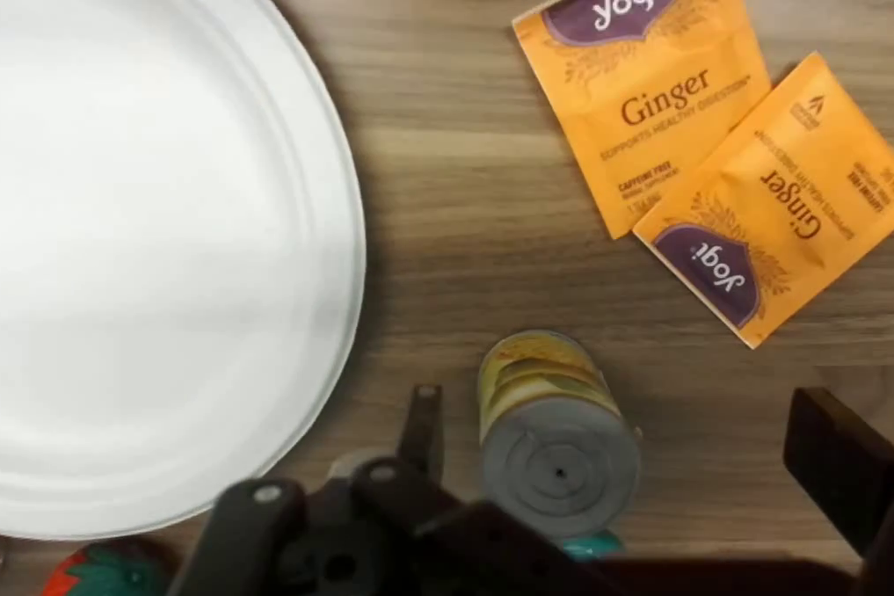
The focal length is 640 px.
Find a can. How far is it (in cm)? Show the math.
Location: (561, 451)
Endpoints: (479, 437), (638, 430)
Size in pixels = √((638 − 479)² + (437 − 430)²) = 159 px
Real size ≈ 4.0 cm
Distance = focal length × real size ÷ size in pixels = 640 × 4.0 ÷ 159 = 16.1 cm
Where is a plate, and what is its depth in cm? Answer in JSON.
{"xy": [147, 216], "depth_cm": 21.4}
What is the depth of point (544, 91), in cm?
20.7
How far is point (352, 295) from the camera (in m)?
0.208
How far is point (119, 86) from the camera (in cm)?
20.1
